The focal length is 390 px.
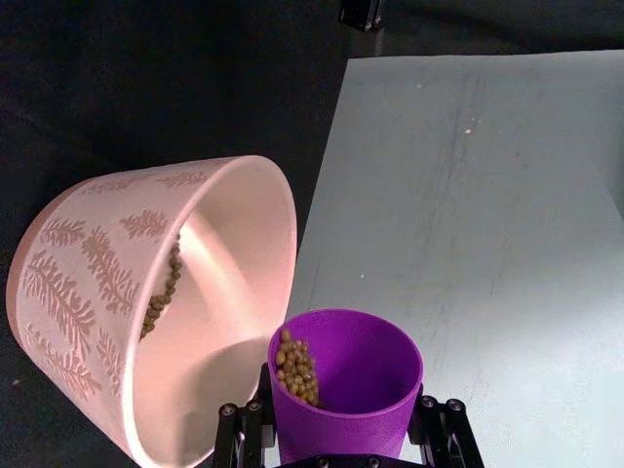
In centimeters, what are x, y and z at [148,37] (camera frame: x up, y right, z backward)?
(10.1, -8.3, -19.4)

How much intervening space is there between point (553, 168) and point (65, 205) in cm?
77.6

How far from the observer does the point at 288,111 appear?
368 millimetres

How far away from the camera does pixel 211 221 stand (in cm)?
22.3

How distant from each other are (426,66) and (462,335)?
539 millimetres

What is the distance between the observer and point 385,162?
775mm

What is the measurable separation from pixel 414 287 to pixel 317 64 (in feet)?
1.498

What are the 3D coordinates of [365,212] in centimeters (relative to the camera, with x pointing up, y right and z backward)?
(4.5, 10.7, -76.7)

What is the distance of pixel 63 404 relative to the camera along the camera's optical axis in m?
0.193

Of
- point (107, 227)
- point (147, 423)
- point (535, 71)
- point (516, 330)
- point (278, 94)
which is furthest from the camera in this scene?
point (535, 71)

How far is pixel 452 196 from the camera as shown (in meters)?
0.731

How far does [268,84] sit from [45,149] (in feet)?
0.670

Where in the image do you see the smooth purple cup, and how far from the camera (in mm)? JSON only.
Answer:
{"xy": [341, 399], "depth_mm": 163}

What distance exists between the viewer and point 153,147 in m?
0.214

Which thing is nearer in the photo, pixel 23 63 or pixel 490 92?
pixel 23 63

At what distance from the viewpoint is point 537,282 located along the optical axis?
671 mm

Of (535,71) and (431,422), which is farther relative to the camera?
(535,71)

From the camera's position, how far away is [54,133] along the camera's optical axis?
6.26 inches
